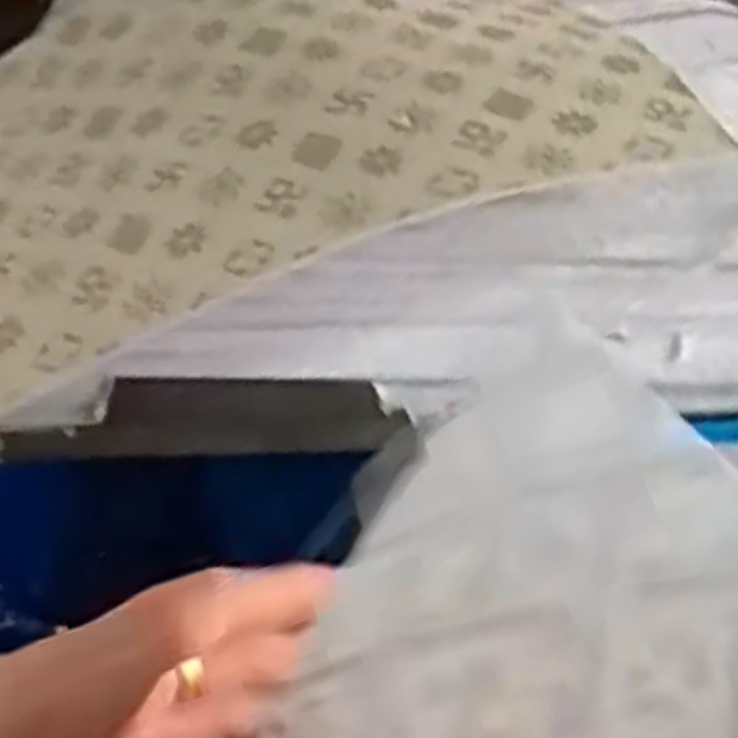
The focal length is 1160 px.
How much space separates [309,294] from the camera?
547 mm

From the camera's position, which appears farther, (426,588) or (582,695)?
(426,588)

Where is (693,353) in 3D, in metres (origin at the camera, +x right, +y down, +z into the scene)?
(0.168, -0.008, 0.602)

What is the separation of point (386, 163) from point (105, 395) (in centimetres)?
17.6

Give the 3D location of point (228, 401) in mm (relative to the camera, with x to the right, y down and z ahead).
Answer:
(-70, 16, 580)

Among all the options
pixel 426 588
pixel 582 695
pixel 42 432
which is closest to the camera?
pixel 582 695

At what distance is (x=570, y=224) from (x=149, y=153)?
0.666 ft

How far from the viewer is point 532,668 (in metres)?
0.233

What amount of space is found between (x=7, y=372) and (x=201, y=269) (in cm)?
9.3

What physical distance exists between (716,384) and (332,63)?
0.856 ft

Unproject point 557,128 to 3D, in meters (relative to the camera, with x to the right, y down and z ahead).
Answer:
(0.085, -0.109, 0.520)

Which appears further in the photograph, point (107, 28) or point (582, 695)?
point (107, 28)

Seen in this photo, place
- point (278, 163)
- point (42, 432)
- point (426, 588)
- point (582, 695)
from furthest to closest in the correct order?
point (42, 432)
point (278, 163)
point (426, 588)
point (582, 695)

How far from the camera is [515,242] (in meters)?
0.550

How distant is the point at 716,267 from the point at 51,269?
1.050 ft

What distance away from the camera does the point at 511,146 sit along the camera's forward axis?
509 mm

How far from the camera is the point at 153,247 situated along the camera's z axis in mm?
514

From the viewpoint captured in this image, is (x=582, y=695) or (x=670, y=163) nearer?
(x=582, y=695)

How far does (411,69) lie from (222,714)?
322 mm

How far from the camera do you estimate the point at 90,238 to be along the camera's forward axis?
1.768 feet

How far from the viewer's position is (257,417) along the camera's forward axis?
1.950 ft

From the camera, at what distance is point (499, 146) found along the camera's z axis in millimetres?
510

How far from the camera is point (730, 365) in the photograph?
1.994ft
